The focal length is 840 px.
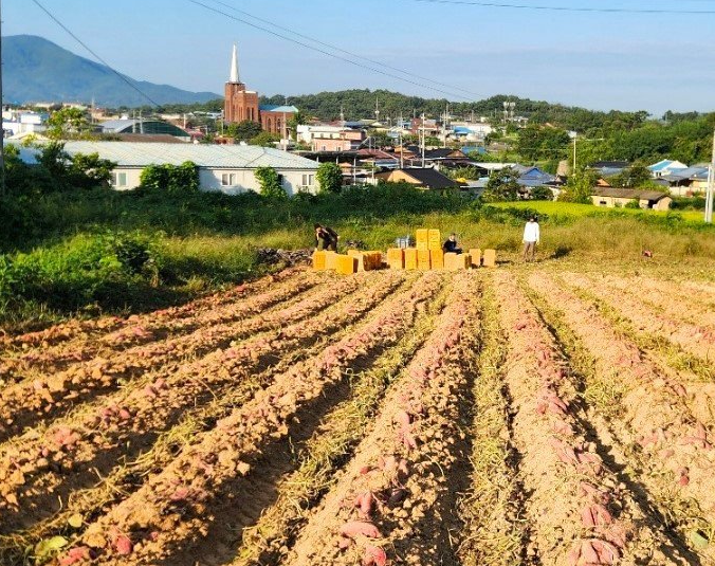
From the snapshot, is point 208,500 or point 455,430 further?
point 455,430

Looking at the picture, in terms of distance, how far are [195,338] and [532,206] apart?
35.8 metres

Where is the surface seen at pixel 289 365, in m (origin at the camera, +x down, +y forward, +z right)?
(0.93, 9.37, -0.77)

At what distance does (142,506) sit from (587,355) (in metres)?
6.93

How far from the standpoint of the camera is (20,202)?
17885 mm

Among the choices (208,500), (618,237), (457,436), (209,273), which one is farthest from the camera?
(618,237)

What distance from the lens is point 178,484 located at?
217 inches

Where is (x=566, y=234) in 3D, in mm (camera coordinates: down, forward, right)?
(-1584, 27654, 6814)

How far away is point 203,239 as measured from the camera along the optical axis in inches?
771

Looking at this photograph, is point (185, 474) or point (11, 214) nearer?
point (185, 474)

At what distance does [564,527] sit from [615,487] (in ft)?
2.82

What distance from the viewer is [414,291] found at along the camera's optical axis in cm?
1608

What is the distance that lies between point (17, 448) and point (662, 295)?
507 inches

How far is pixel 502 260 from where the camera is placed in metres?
23.5

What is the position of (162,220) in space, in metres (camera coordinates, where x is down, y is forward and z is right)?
(-1.67, 22.36, -5.24)

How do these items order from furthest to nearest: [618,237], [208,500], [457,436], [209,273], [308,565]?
[618,237] → [209,273] → [457,436] → [208,500] → [308,565]

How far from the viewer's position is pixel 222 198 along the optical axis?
106 feet

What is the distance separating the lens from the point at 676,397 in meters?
8.39

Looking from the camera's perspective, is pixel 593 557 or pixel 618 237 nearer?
pixel 593 557

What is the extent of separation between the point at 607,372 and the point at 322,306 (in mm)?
5715

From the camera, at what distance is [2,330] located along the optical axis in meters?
10.3

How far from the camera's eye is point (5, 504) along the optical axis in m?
5.12

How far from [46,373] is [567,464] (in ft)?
16.9
